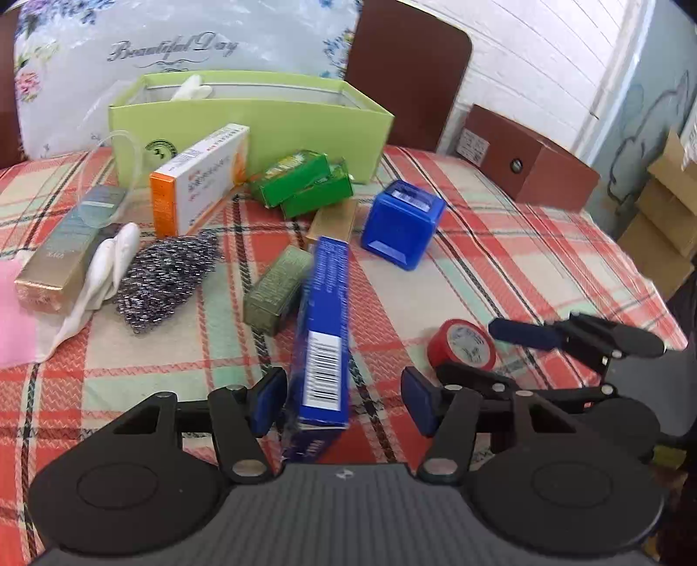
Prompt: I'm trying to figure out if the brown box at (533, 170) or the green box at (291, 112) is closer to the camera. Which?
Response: The green box.

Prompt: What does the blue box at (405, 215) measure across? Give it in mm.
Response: 54 mm.

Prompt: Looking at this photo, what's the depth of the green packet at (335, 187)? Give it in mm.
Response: 256 mm.

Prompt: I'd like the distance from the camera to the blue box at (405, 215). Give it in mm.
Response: 245 mm.

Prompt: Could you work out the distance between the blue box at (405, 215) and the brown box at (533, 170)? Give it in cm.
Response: 32.8 cm.

